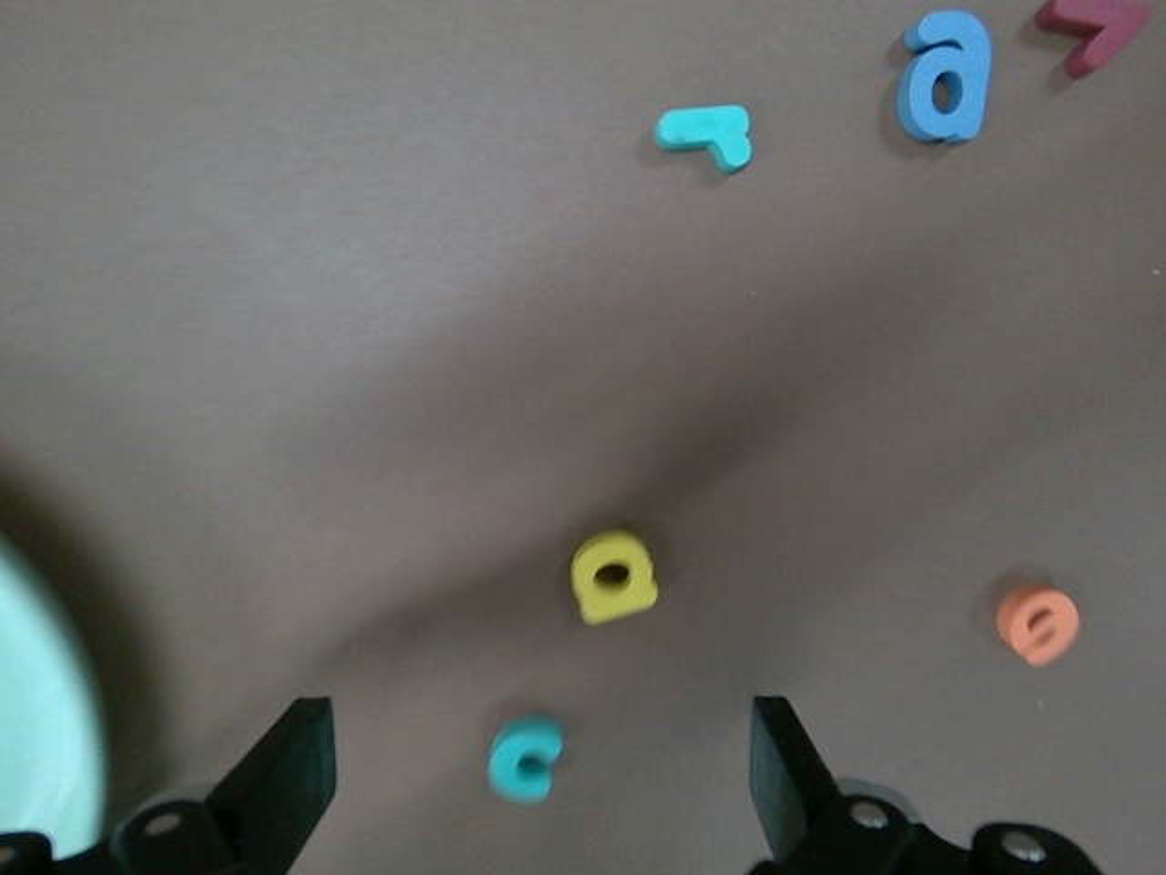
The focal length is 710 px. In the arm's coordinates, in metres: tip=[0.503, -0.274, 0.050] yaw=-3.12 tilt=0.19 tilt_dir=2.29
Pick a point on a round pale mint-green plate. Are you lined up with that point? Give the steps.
Round pale mint-green plate: at (50, 719)
Going straight down, the gripper lands at: (533, 605)
Error right in the image: about -0.131 m
Error up in the image: about -0.015 m
Image right, in the arm's axes = (cos(yaw), sin(yaw)) = (cos(-3.12), sin(-3.12)) = (-1.000, -0.022)
Image up, in the arm's axes = (-sin(yaw), cos(yaw)) = (0.022, -1.000)
Move = error right * image right + error up * image up = -0.131 * (-1.000, -0.022) + (-0.015) * (0.022, -1.000) = (0.131, 0.018) m
Goal = tip + move = (0.503, -0.274) + (0.131, 0.018) = (0.634, -0.256) m
Length of the move = sqrt(0.131^2 + 0.018^2) = 0.132 m
Lined up (within 0.02 m)? 0.132 >= 0.02, so no
